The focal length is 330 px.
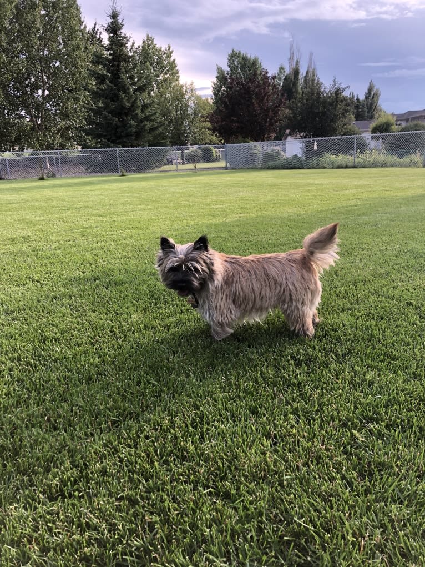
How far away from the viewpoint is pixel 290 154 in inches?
1039

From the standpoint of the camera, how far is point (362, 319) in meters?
2.90

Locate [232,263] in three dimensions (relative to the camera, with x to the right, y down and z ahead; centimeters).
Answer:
(17, -17, 279)

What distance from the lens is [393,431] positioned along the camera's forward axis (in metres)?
1.76

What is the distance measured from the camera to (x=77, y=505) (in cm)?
144

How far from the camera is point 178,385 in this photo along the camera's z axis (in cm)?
220

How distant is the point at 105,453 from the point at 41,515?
359 millimetres

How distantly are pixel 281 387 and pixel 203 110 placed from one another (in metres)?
55.7

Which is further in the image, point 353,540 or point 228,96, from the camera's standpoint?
point 228,96

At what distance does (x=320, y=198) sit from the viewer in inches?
381

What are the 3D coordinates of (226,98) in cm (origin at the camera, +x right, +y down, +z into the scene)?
(144, -1959, 3512)

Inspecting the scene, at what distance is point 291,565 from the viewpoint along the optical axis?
1222 millimetres

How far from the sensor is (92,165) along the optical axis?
25.9m

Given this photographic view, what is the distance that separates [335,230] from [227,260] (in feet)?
2.95

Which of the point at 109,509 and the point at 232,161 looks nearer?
the point at 109,509

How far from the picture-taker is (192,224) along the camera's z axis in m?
6.82

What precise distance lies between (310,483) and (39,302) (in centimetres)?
308

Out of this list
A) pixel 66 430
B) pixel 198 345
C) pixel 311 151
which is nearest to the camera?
pixel 66 430

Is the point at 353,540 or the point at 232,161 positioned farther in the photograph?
the point at 232,161

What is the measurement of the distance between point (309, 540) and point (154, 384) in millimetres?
1266

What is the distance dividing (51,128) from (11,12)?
9.89 m

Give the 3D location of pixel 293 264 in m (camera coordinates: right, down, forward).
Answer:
(0.67, -0.16, 2.76)

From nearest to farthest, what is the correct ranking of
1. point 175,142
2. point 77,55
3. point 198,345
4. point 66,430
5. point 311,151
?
point 66,430 → point 198,345 → point 311,151 → point 77,55 → point 175,142
